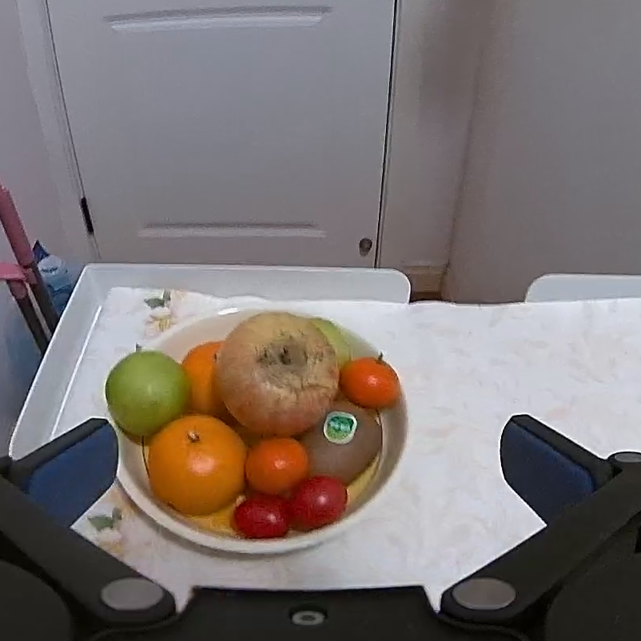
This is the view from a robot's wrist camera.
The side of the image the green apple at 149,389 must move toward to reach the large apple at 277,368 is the right.
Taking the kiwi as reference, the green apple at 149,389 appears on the left side in the photo.
